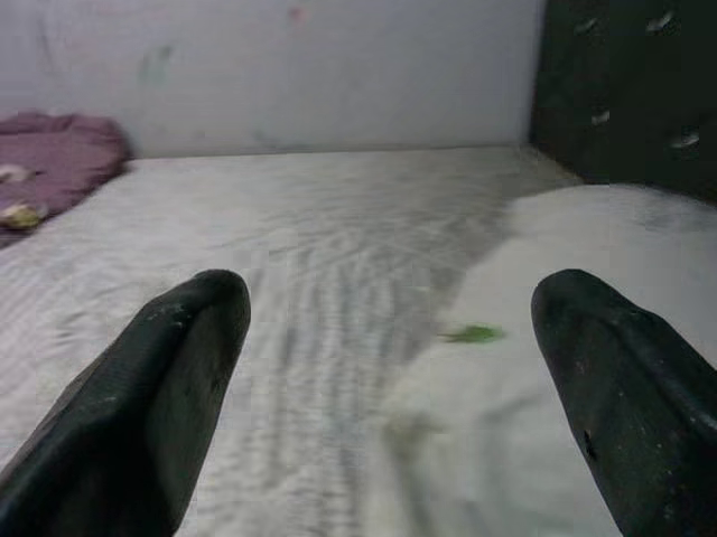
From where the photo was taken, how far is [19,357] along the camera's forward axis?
0.582 metres

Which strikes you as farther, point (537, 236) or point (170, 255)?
point (170, 255)

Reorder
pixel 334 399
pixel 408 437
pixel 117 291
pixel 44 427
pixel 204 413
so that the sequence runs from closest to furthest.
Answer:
pixel 44 427, pixel 204 413, pixel 408 437, pixel 334 399, pixel 117 291

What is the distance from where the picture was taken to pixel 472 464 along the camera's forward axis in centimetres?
31.6

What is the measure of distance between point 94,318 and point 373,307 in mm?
400

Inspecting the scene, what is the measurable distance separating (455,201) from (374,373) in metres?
0.568

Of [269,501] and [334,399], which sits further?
[334,399]

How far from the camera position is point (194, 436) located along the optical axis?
75 millimetres

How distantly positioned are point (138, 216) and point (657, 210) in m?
0.943

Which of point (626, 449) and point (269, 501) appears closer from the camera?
point (626, 449)

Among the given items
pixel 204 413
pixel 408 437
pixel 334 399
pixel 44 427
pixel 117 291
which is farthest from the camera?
pixel 117 291

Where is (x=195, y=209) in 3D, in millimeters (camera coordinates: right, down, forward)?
(-369, -127, 1005)

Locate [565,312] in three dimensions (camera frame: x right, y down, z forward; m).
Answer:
(0.039, 0.009, 0.087)

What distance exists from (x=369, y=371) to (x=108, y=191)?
0.932 meters

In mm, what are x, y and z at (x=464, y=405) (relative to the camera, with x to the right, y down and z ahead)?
(74, 101, 333)

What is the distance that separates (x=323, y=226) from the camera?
35.59 inches

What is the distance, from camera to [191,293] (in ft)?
0.263

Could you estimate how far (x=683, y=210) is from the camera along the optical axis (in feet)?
1.725

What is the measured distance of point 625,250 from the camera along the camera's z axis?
0.436 m

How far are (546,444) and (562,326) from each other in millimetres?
254

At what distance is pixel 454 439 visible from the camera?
329 millimetres

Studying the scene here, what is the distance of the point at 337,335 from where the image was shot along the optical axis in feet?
1.957

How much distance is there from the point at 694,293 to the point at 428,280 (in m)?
0.382
